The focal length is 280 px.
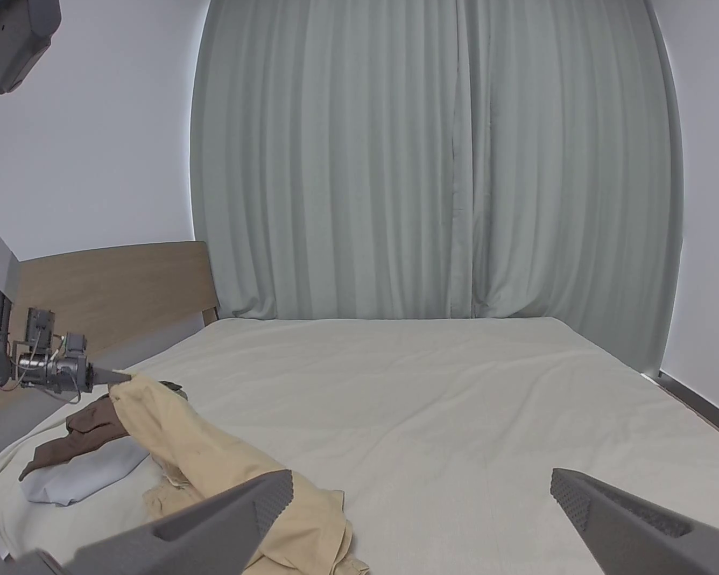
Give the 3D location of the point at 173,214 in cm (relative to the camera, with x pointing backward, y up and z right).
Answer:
(-146.9, 42.7, -105.0)

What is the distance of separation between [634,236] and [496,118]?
96.0 cm

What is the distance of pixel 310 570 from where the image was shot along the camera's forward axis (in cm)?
21.9

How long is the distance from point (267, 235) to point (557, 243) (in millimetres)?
1546

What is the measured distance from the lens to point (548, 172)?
3.754 ft

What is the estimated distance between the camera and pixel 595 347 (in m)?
0.825

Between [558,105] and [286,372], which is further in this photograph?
[558,105]

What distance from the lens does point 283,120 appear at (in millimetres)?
1444

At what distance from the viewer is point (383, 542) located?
0.278 meters

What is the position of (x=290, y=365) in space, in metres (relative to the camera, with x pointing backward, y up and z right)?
(-0.930, -0.258, -0.241)

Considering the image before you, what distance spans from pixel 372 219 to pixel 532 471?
1288 millimetres

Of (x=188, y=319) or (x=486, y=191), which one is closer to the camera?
(x=486, y=191)

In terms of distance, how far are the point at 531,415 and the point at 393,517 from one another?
39.0 cm

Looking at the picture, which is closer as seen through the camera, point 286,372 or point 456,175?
point 286,372

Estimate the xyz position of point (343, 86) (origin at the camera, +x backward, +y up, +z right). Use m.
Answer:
(-1.333, 1.041, -0.125)

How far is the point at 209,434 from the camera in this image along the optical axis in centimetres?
34.4

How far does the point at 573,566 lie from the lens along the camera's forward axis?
165 millimetres

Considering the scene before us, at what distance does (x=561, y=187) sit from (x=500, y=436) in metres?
1.279

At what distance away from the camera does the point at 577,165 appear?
1100 mm

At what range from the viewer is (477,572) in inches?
8.09

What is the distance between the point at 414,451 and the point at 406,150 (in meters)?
1.328
